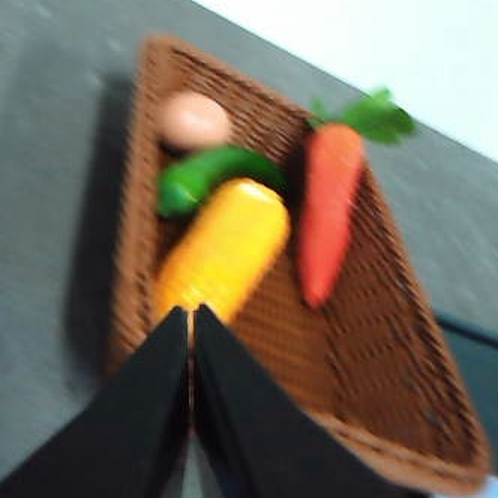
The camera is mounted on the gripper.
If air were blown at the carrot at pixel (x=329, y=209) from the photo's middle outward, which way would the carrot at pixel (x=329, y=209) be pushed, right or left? right
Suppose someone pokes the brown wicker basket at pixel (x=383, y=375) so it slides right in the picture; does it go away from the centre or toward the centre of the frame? away from the centre
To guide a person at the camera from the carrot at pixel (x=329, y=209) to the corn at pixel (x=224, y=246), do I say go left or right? left
